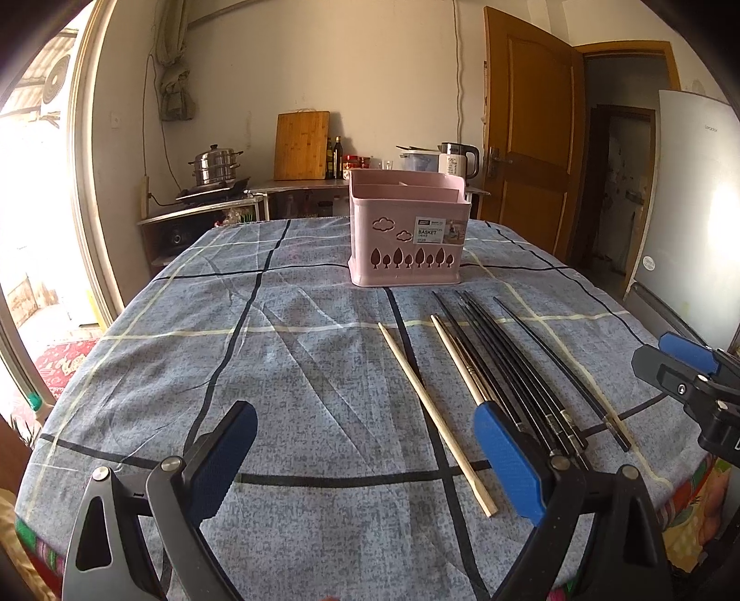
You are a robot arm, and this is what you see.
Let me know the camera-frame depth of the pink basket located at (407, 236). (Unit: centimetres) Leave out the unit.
32.5

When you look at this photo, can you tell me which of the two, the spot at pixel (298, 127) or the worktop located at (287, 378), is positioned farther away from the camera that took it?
spot at pixel (298, 127)

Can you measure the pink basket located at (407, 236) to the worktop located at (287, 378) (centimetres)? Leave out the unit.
21.5

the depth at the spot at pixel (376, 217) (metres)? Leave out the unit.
0.307

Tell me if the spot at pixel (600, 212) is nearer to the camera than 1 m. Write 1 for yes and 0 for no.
0

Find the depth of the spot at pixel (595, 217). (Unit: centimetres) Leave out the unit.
227.9

